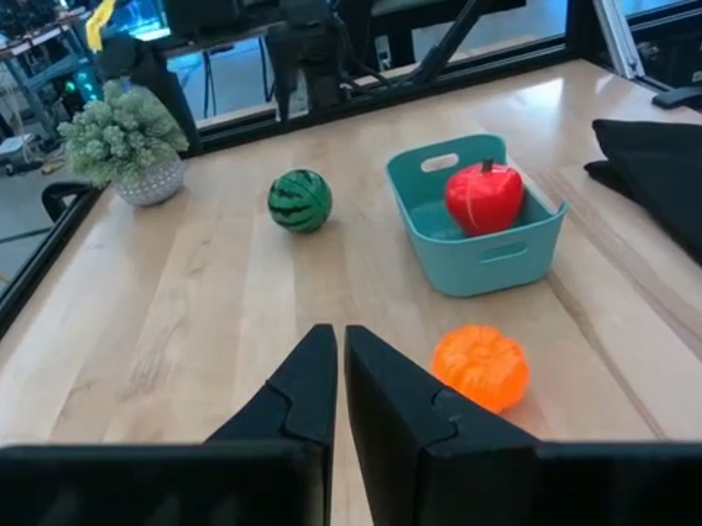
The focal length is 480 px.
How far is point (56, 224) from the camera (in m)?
0.626
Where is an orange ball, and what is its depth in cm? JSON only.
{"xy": [478, 363], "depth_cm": 25.7}
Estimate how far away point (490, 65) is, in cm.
68.4
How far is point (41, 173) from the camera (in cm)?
391.3
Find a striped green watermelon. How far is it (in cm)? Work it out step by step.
Location: (300, 192)
Opposite edges: (268, 200), (331, 200)
Apparent size = 331 − 268 = 63 px
Physical size ≈ 6.0 cm
Distance from the camera = focal length × physical size ÷ apparent size = 480 × 6.0 ÷ 63 = 45.7 cm
